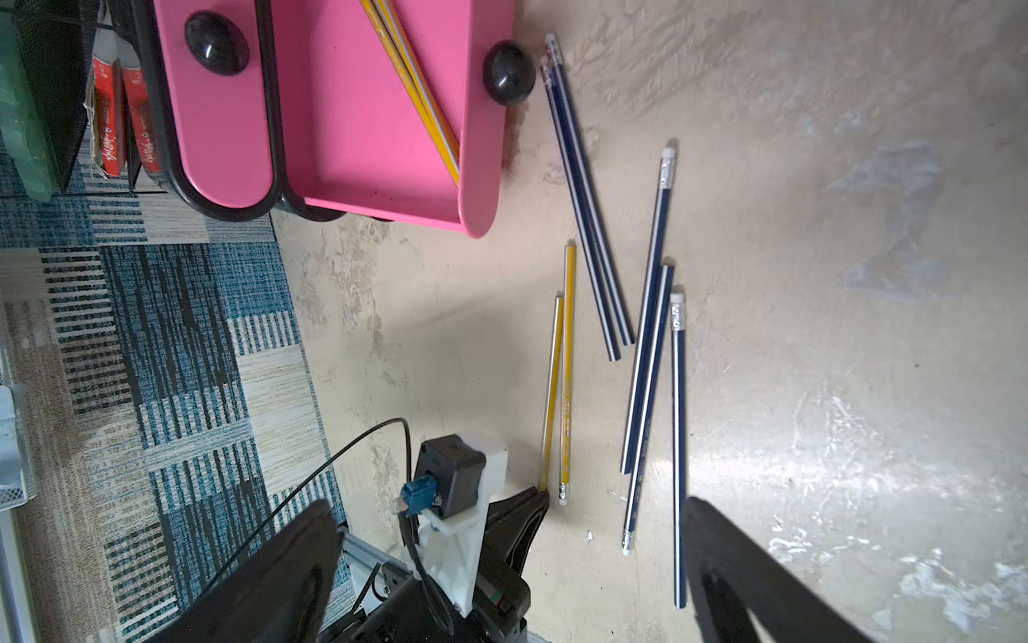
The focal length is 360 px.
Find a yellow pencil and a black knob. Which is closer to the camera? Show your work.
Yellow pencil: pixel (569, 251), depth ≈ 25.0 cm
Black knob: pixel (508, 70), depth ≈ 20.3 cm
Comparison: 20.3 < 25.0
Closer to the camera: black knob
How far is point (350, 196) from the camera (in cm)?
28.8
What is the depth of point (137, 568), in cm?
56.6
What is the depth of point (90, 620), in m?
0.526
